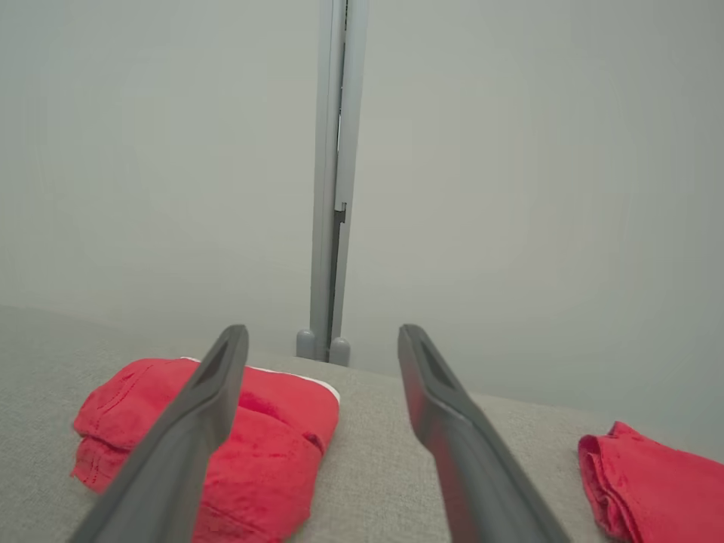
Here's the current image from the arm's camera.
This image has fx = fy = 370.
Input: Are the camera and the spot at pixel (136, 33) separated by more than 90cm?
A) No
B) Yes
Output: A
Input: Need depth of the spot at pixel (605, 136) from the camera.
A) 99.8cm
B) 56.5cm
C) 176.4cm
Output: B
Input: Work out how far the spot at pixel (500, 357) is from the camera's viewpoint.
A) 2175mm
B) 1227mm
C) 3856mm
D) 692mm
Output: D
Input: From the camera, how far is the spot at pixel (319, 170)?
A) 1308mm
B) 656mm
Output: B
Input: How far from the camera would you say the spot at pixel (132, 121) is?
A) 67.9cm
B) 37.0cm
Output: A
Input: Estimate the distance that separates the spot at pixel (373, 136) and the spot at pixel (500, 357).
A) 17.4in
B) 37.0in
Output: A
